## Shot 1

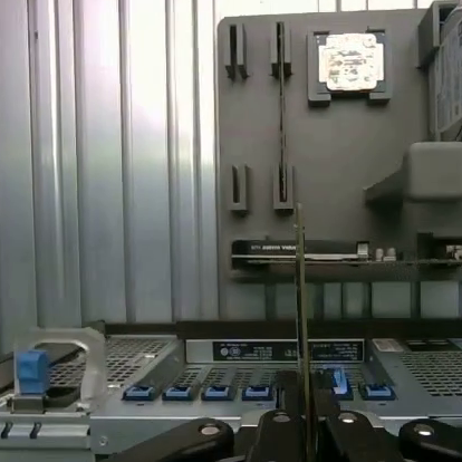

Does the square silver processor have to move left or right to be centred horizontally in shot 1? Left.
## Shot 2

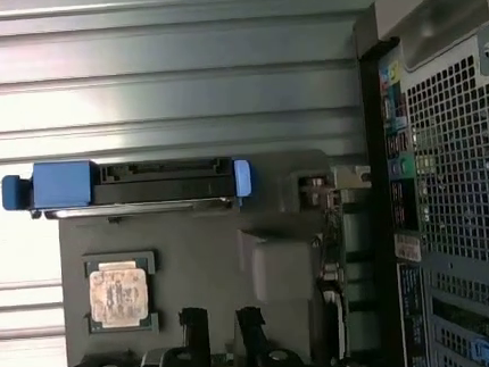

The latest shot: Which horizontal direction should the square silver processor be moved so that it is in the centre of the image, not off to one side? Right.
